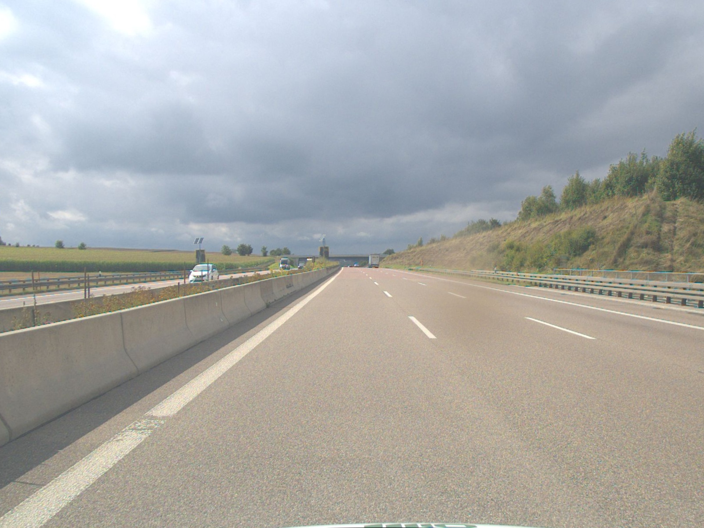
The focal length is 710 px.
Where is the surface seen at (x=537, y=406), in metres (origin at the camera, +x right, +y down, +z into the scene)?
(2.02, 1.49, 7.68)

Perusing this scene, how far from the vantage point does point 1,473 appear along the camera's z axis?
17.0 feet

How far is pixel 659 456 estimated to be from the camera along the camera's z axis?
5685 mm

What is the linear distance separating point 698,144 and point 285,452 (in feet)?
228

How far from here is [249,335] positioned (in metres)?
14.9

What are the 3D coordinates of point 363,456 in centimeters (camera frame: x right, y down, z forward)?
(9, 145, 561)

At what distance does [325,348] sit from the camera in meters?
12.8

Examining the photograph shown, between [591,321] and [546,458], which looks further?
[591,321]

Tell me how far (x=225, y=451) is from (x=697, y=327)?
15.8m

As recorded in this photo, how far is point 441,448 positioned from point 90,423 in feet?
11.0

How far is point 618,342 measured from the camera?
46.9 ft

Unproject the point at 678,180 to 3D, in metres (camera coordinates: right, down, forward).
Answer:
(29.71, -7.22, 63.44)

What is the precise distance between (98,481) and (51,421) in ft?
6.60

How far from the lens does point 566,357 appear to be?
11.8 meters

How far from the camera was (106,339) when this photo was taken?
8842mm

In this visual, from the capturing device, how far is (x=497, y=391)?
28.4 feet

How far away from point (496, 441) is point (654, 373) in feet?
16.8

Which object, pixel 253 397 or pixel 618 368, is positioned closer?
pixel 253 397

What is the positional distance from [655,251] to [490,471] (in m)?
52.9

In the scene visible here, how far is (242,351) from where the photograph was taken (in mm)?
12169

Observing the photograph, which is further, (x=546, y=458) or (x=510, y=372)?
(x=510, y=372)

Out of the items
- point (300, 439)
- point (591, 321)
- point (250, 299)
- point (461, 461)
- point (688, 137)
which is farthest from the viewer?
point (688, 137)

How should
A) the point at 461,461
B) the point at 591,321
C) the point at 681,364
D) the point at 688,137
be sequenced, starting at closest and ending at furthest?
1. the point at 461,461
2. the point at 681,364
3. the point at 591,321
4. the point at 688,137
